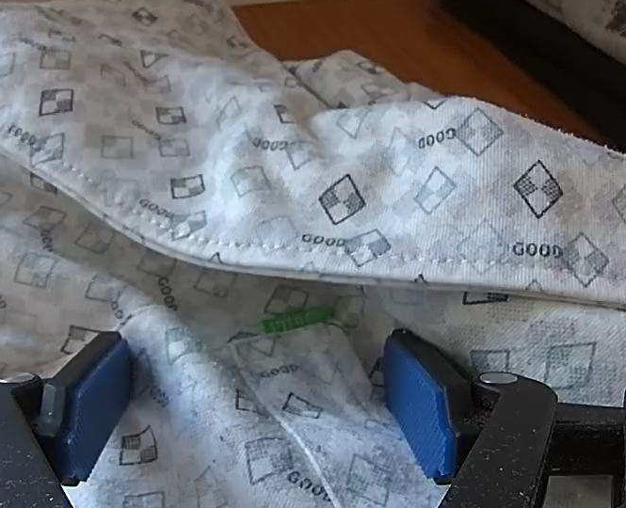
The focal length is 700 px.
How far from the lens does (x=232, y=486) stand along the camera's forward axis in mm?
119

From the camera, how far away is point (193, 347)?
0.132 m

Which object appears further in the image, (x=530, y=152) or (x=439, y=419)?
(x=530, y=152)

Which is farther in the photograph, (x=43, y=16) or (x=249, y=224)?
(x=43, y=16)

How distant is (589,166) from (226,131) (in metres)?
0.077

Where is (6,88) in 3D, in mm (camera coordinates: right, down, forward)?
(-73, -39, 156)

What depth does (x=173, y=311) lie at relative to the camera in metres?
0.141

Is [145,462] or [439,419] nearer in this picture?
[439,419]

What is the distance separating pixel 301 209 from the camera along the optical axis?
0.442ft

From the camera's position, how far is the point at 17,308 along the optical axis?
0.144 meters

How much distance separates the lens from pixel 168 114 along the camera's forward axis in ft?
0.522

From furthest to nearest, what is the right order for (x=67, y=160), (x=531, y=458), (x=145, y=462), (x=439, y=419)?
(x=67, y=160)
(x=145, y=462)
(x=439, y=419)
(x=531, y=458)

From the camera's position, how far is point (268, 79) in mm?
173

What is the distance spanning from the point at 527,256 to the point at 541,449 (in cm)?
4.3

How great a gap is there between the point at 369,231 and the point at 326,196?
0.013 meters

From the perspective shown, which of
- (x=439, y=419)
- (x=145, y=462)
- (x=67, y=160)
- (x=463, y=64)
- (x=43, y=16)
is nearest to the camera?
(x=439, y=419)

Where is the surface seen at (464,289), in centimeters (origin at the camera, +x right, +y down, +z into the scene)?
(2.5, 0.6, 11.6)

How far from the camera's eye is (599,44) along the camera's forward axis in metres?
0.285

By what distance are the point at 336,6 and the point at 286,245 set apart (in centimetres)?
27.6

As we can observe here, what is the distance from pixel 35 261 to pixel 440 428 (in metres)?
0.095

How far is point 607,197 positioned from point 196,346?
0.266 ft

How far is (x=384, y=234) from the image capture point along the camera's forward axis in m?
0.126

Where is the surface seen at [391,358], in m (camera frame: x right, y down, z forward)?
(0.014, 0.019, 0.127)
